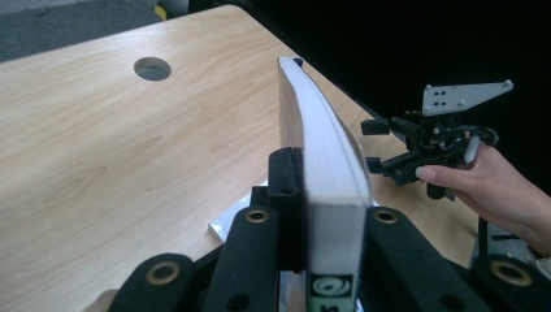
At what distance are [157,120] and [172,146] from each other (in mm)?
43

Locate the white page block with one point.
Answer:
(328,161)

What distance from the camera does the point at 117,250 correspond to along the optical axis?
10.48 inches

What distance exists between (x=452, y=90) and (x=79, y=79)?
452 mm

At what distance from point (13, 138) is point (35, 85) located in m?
0.078

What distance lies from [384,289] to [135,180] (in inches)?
12.00

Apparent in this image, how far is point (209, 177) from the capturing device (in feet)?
1.114

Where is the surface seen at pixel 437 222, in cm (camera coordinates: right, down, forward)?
(24.4, 10.1, 42.0)

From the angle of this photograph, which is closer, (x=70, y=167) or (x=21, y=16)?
(x=70, y=167)

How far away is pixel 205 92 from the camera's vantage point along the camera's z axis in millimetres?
414

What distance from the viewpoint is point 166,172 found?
1.069 feet

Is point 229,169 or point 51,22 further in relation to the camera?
point 51,22

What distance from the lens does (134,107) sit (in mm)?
359

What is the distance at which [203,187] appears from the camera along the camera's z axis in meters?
0.330

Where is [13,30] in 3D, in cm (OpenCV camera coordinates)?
(-100.1, -47.9, 107.3)

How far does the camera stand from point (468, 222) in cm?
44.2

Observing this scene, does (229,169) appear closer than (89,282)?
No

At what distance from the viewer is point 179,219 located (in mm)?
301
